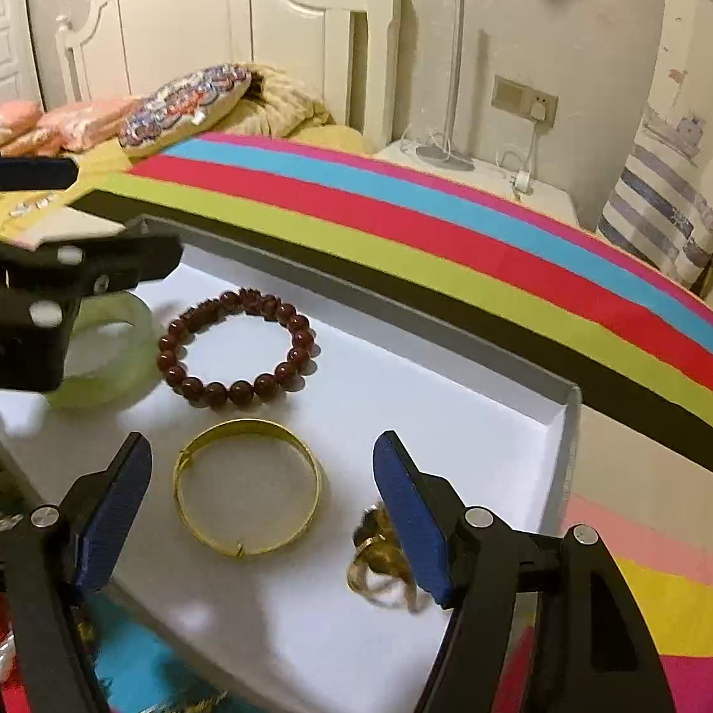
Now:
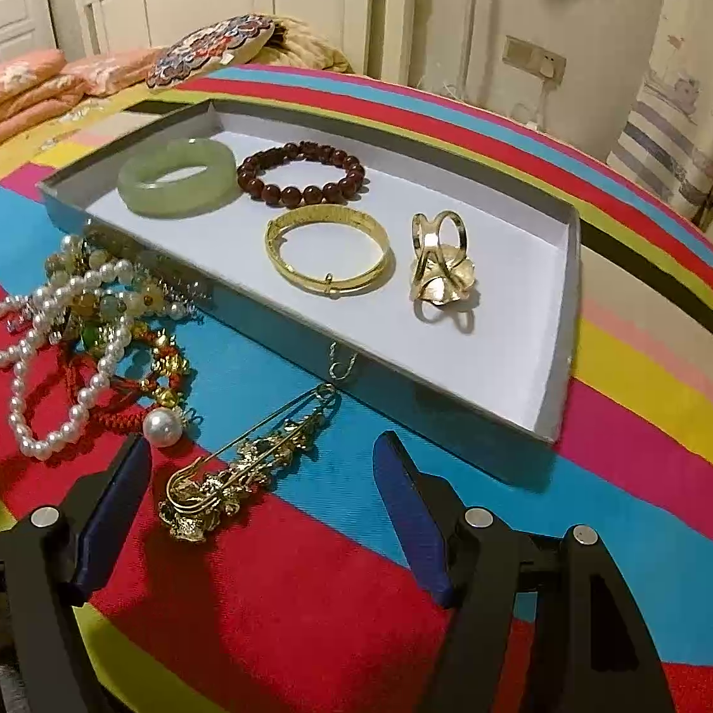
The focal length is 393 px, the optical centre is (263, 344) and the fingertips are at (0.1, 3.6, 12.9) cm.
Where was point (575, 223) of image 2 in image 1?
[573, 404]
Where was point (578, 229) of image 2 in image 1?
[577, 411]
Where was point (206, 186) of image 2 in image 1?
[118, 378]
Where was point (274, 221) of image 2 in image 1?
[185, 450]
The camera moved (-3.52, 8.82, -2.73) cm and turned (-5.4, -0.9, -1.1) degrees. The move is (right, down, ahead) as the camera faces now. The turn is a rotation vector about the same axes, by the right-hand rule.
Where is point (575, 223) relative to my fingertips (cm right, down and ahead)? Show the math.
Match in image 1: (573, 404)
Lens distortion: too large to triangulate
Estimated depth ≈ 15.8 cm
Right of the camera ≈ 17.3 cm
Down from the camera ≈ -6.7 cm
Offset = (right, down, depth) − fingertips = (17.3, -6.7, 15.8) − (0.1, 3.6, 12.9) = (17.2, -10.3, 2.9) cm
Between the fingers? no
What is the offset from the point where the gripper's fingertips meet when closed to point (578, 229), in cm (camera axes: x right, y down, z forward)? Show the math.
Match in image 1: (577, 411)
Lens distortion: too large to triangulate
Estimated depth ≈ 15.2 cm
Right of the camera ≈ 16.8 cm
Down from the camera ≈ -6.1 cm
Offset = (right, down, depth) − fingertips = (16.8, -6.1, 15.2) − (0.1, 3.6, 12.9) = (16.7, -9.7, 2.3) cm
Between the fingers? no
